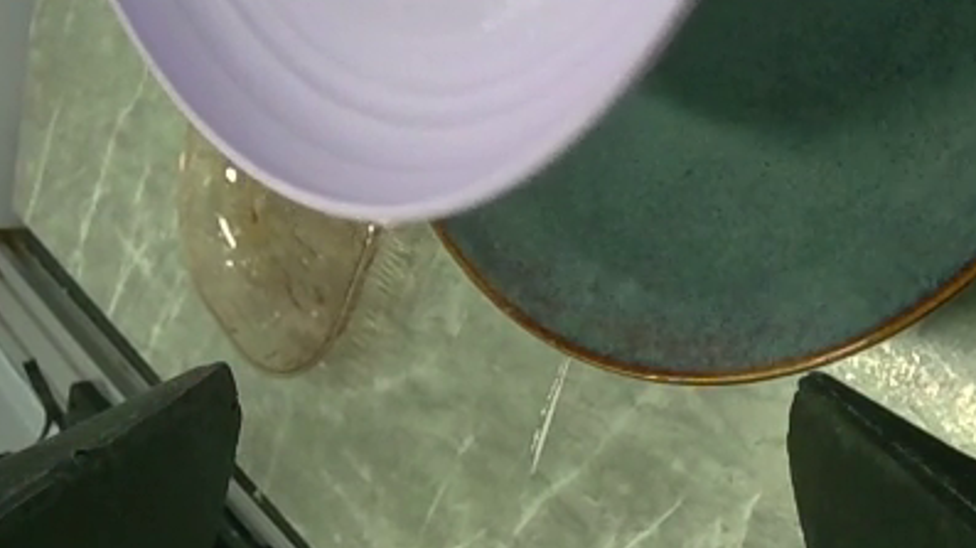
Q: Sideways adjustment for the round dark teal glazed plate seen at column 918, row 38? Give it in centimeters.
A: Right 8.0 centimeters.
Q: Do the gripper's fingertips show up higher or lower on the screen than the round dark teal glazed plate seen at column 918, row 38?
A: Lower.
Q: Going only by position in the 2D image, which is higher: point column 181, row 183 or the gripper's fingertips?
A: Point column 181, row 183.
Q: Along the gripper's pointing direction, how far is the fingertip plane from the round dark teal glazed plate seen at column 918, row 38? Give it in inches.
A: 3.1 inches.
